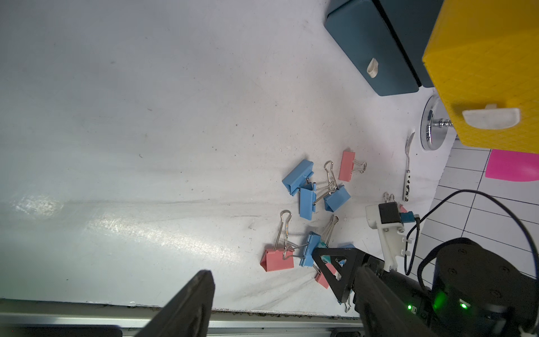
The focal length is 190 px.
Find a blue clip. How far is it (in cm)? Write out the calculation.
Position in the image: (294, 180)
Edges: (287, 189), (313, 163)
Apparent span = √((313 − 287)² + (189 − 163)²) = 37 px
Actual span ≈ 5.4 cm
Distance from the camera = focal length × actual span / apparent span = 190 × 5.4 / 37 = 27.7 cm
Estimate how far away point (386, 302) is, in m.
0.070
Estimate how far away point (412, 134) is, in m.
0.495
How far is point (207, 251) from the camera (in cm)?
23.1
